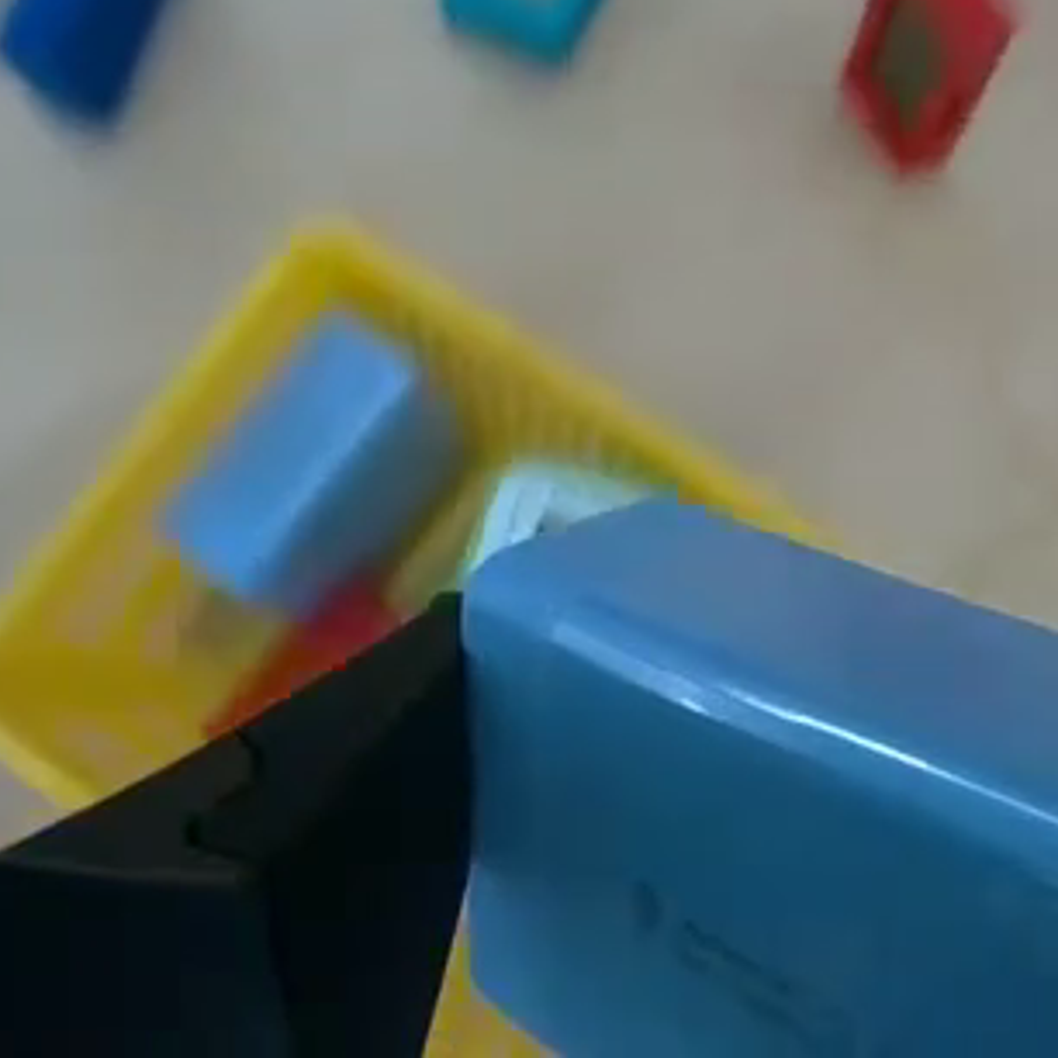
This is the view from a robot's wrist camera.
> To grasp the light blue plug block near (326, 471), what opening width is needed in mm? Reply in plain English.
The light blue plug block near (326, 471) has a width of 54 mm.
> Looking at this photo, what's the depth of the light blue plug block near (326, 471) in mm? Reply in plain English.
The range from the camera to the light blue plug block near (326, 471) is 210 mm.
